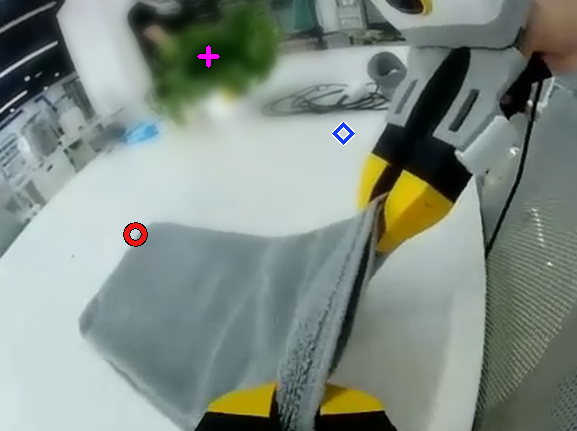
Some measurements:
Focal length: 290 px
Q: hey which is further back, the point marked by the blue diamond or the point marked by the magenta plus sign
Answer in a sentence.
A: Comparing the point marked by the blue diamond with the point marked by the magenta plus sign, the object at greater depth is the point marked by the magenta plus sign.
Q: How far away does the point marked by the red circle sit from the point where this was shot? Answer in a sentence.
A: The point marked by the red circle has a depth from the camera of 39.6 centimeters.
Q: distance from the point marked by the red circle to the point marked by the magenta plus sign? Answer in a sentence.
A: From the point marked by the red circle to the point marked by the magenta plus sign it is 44.5 centimeters.
